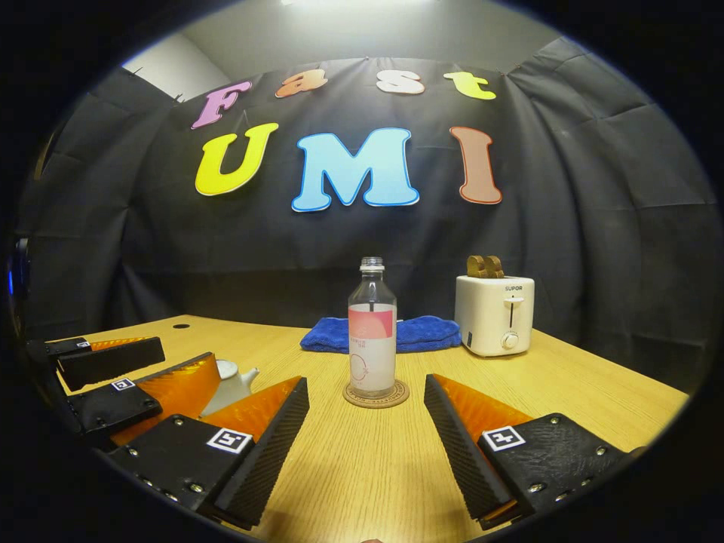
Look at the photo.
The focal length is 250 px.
Q1. From the camera, how far is the round cork coaster located at (375, 395) in inches? Tell me briefly.
A1. About 10.3 inches.

Q2. Where along the depth axis is the white two-slot toaster located at (494, 313), counting from the camera in inches? Answer in a sentence.
A2. Its depth is about 14.1 inches.

Q3. Compute the depth of pixel (222, 166) in camera coordinates. (Unit: inches) Tell me briefly.
A3. Estimated at 27.3 inches.

Q4. Of the two, pixel (455, 427) and pixel (182, 289), which is closest to the camera? Answer in a sentence.
A4. That would be pixel (455, 427).

Q5. distance from camera to pixel (388, 382) in inches? Answer in a sentence.
A5. I'd estimate 10.5 inches.

